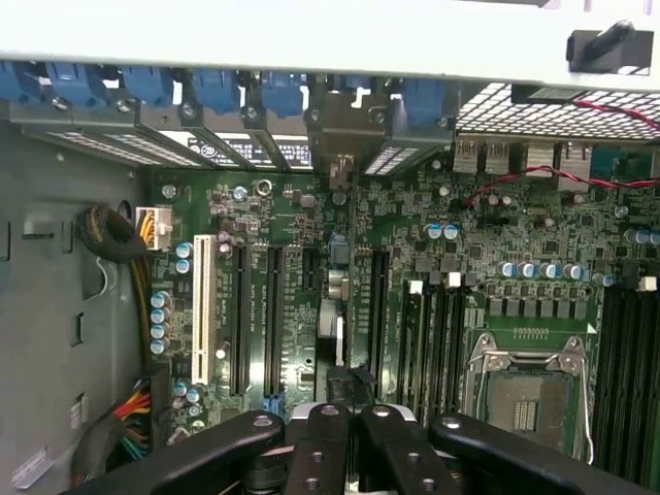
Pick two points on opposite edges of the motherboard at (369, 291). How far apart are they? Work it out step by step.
Physical size: about 27.3 cm
Endpoints: (153, 276), (602, 308)
Apparent size = sqrt((602 - 153)^2 + (308 - 276)^2) = 450 px
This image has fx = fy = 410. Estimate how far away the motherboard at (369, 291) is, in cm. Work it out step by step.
Distance = focal length * physical size / apparent size = 410 * 27.3 / 450 = 24.9 cm
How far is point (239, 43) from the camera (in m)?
0.088
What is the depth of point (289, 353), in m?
0.245
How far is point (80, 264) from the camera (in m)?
0.185
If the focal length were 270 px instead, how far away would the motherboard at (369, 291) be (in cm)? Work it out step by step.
Distance = focal length * physical size / apparent size = 270 * 27.3 / 450 = 16.4 cm
